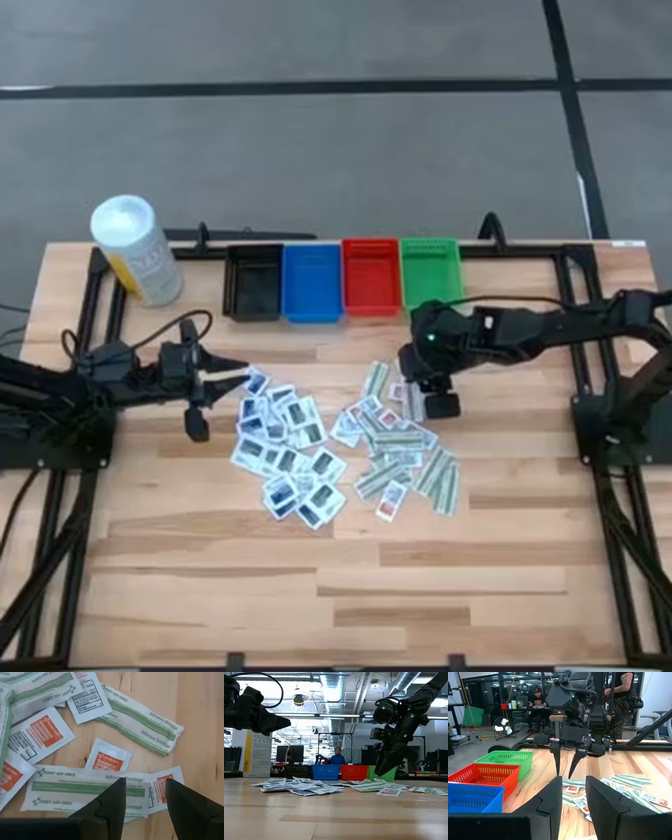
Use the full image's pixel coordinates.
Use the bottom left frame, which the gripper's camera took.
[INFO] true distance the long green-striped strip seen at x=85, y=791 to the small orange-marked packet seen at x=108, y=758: 3.1 cm
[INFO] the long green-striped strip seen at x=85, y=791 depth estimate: 12.9 cm
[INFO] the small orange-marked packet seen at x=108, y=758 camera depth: 13.5 cm
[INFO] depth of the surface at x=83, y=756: 13.3 cm
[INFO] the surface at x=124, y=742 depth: 13.8 cm
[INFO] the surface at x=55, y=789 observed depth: 12.7 cm
